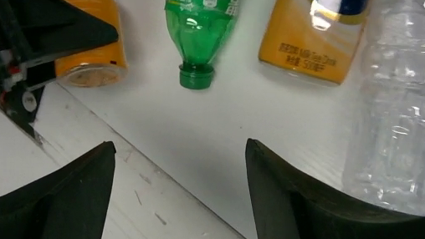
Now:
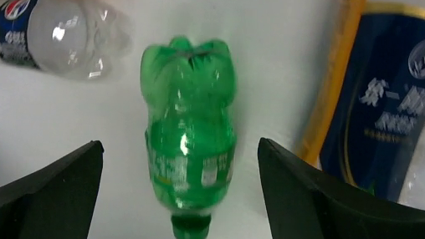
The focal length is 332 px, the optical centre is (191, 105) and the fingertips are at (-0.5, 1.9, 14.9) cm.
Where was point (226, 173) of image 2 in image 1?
[226, 5]
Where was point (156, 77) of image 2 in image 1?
out of view
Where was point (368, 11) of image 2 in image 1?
out of view
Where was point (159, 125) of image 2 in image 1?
out of view
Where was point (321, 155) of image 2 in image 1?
out of view
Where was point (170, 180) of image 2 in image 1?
[178, 0]
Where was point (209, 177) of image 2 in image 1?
[210, 0]
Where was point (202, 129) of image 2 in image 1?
out of view
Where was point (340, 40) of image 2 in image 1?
out of view
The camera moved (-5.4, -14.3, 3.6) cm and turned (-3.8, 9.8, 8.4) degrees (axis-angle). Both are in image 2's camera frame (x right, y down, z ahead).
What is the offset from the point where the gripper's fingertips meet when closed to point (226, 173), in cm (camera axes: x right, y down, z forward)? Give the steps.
In image 1: (226, 5)
Lens distortion: small
Corrected for the turn = (226, 5) rotated by (3.8, -9.8, -8.4) degrees = (152, -20)
Shift in y = -20 - 173 = -193 px
Pixels from centre = -20 - 105 = -125 px
Depth = (focal length * move down - pixels from centre * move ahead) / shift = (332 * (-14.3) - (-125) * 3.6) / (-193) = (-4747.6 - (-450)) / (-193) = -4297.6 / (-193) = 22.3 cm
Right of the camera = (x - centre x) * depth / focal length = (226 - 191) * 22.3 / 332 = 2.4 cm
Down from the camera = (y - centre y) * depth / focal length = (173 - 105) * 22.3 / 332 = 4.6 cm
Offset = (right, down, depth) - fingertips = (2.4, 4.6, 22.3) - (-0.5, 1.9, 14.9) = (2.9, 2.7, 7.4) cm
Would the fingertips close on that exact spot? no
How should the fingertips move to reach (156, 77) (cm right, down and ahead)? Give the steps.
In image 1: out of view, so can't triangulate
Depth ~ 19.9 cm
Right of the camera = (x - centre x) * depth / focal length = (156 - 191) * 19.9 / 332 = -2.1 cm
Down from the camera = (y - centre y) * depth / focal length = (77 - 105) * 19.9 / 332 = -1.7 cm
Offset = (right, down, depth) - fingertips = (-2.1, -1.7, 19.9) - (-0.5, 1.9, 14.9) = (-1.6, -3.6, 5.0) cm
Would the fingertips close on that exact spot? no
